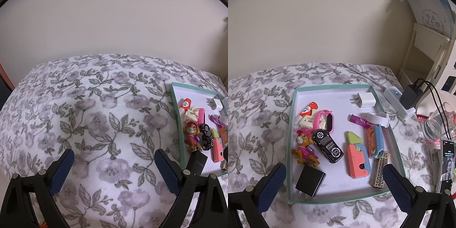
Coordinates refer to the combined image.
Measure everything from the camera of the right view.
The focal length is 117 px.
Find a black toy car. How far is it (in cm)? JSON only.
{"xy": [327, 146], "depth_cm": 21.1}
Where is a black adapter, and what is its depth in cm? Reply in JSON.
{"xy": [407, 98], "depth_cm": 26.6}
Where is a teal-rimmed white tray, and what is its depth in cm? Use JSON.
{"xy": [291, 140], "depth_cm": 24.4}
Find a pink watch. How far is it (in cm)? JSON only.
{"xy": [324, 119], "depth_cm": 26.3}
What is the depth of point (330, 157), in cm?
21.9
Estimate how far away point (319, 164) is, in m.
0.218
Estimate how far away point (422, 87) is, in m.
0.329
